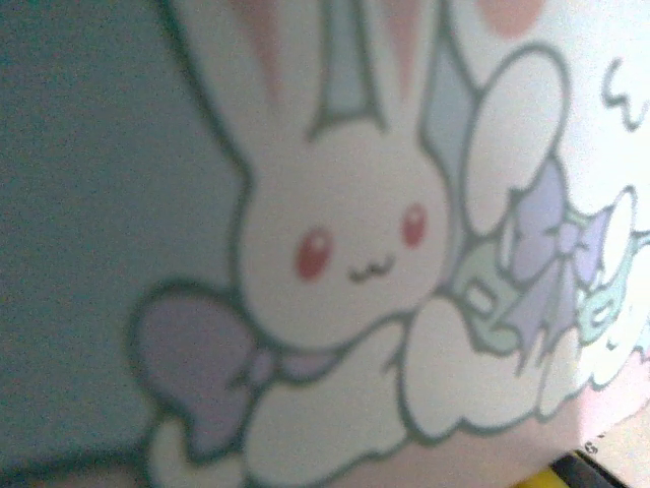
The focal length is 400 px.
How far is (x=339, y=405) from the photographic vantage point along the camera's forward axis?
0.088ft

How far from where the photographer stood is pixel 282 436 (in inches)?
0.99

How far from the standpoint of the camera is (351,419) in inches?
1.08

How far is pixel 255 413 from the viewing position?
0.024 metres

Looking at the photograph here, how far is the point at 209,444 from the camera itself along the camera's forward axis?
0.92 inches
